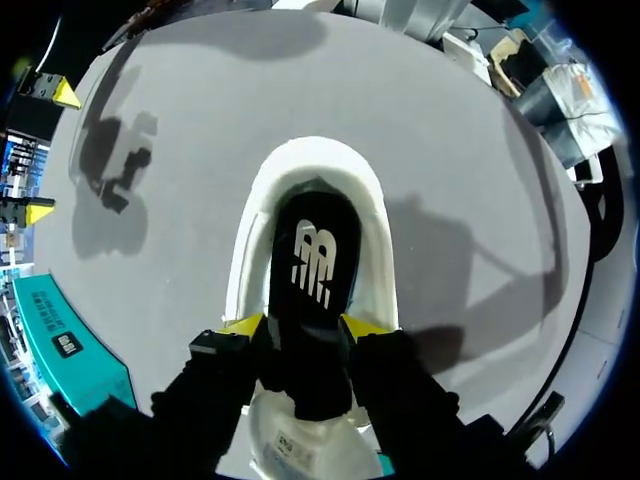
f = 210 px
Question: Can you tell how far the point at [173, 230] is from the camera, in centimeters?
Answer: Roughly 18.4 cm from the viewpoint.

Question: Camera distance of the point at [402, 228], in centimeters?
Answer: That's 18.3 cm.

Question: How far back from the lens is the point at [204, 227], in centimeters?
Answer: I'd estimate 18.4 cm.

